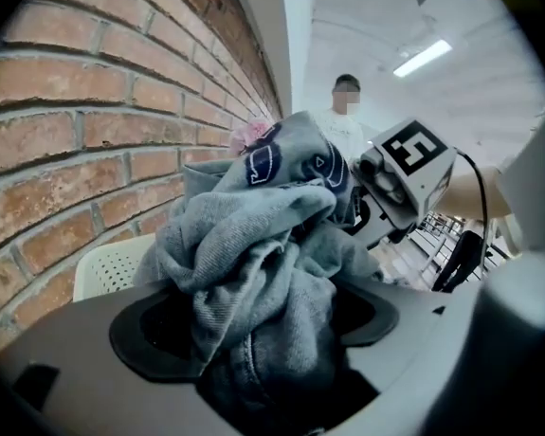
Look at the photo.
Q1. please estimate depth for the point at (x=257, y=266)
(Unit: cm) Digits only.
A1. 8.4

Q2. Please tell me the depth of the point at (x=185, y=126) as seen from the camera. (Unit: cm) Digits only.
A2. 23.1

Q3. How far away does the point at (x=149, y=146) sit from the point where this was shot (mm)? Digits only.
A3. 168

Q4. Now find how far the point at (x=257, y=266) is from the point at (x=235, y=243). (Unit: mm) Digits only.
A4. 20

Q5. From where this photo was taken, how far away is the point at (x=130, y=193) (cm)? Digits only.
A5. 16.0

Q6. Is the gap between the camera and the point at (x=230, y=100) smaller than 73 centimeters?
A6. Yes.

